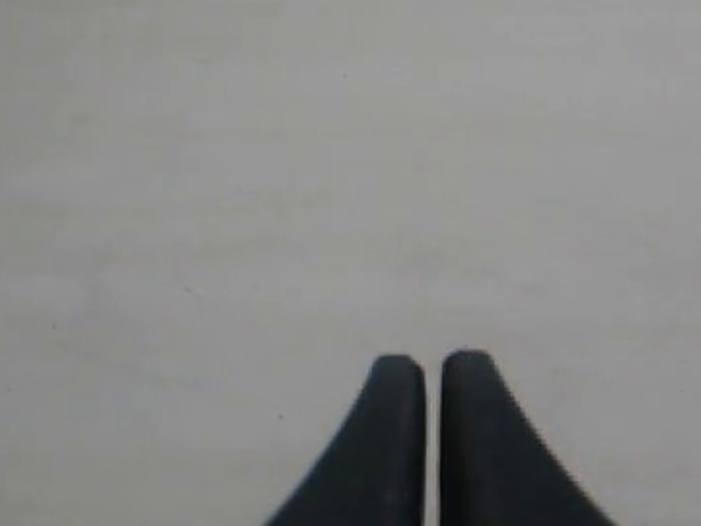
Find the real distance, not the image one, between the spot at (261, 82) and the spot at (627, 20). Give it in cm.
21.5
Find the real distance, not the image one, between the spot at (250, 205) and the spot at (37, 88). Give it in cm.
16.2
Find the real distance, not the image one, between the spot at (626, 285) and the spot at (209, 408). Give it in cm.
16.5
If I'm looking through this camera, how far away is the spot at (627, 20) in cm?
53.9
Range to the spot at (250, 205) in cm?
43.1
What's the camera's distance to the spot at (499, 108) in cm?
47.9
